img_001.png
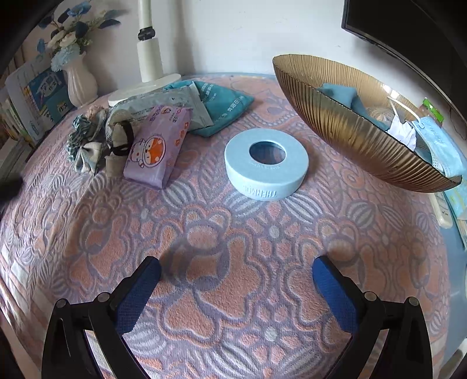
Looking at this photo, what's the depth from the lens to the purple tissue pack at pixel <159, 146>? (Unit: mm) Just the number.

134

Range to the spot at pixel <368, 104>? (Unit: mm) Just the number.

208

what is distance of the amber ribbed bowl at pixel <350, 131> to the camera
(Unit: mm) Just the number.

96

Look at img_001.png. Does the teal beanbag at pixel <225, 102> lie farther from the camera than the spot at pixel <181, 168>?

yes

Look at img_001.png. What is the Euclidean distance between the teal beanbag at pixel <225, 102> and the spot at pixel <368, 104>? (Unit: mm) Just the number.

245

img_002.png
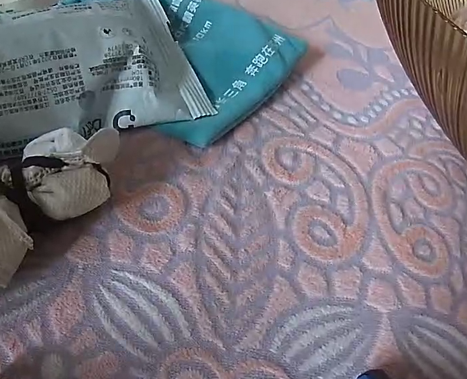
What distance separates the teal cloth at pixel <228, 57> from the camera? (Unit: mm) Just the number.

191

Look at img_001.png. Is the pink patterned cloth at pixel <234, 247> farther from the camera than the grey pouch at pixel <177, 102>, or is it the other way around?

grey pouch

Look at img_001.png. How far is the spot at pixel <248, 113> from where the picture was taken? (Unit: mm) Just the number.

203

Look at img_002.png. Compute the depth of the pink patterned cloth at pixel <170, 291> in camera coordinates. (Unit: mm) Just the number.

122

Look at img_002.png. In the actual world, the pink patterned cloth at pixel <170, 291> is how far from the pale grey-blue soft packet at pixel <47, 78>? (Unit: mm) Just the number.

92

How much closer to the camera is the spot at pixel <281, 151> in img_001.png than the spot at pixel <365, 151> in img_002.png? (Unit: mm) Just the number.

29

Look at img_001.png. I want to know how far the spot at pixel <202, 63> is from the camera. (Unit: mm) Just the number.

322

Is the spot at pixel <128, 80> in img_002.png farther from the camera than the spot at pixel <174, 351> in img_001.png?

yes

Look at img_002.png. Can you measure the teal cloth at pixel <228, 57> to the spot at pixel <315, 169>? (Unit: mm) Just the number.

71

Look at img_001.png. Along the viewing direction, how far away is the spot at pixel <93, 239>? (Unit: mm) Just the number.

117

